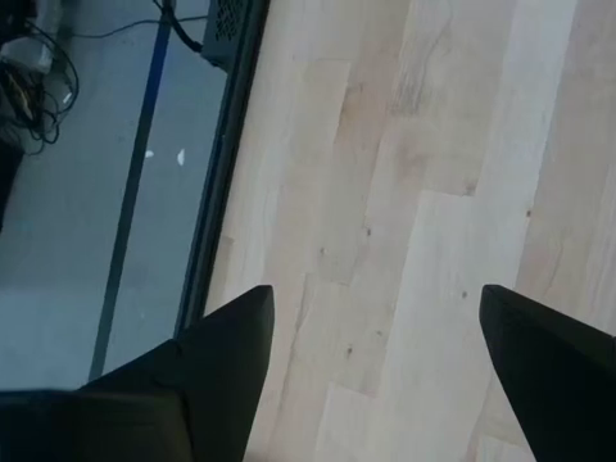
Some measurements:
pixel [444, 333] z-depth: 13.7 in
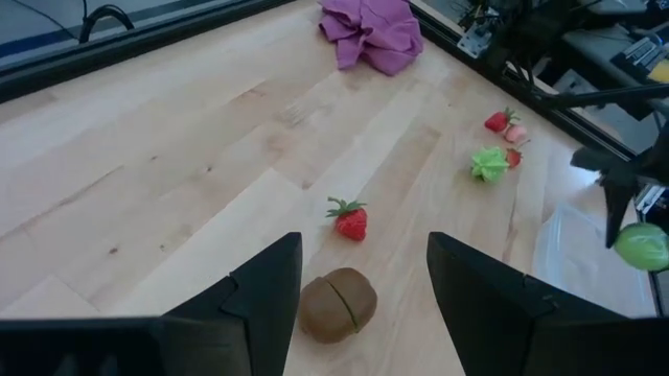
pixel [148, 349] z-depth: 1.4 in
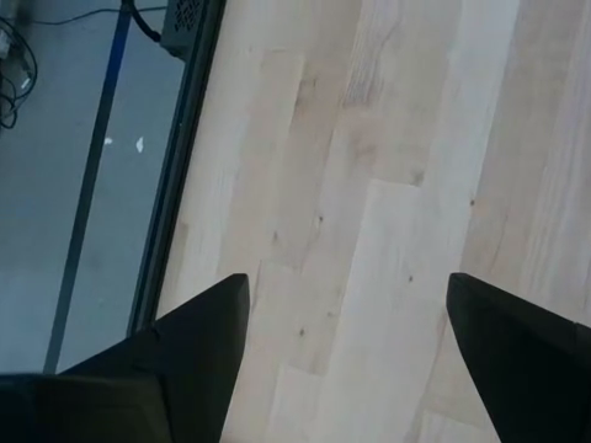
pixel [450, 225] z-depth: 13.5 in
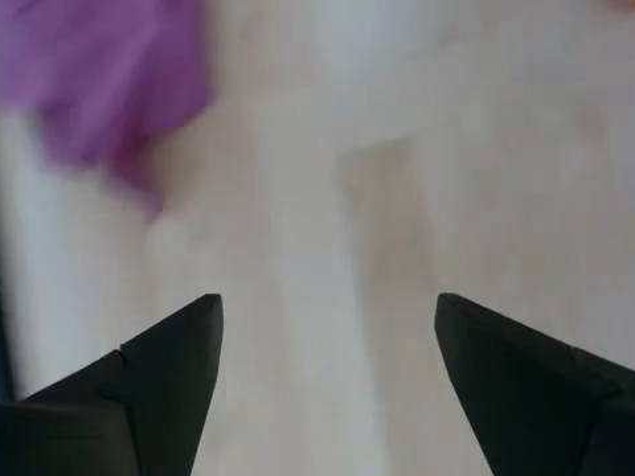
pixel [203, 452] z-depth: 11.7 in
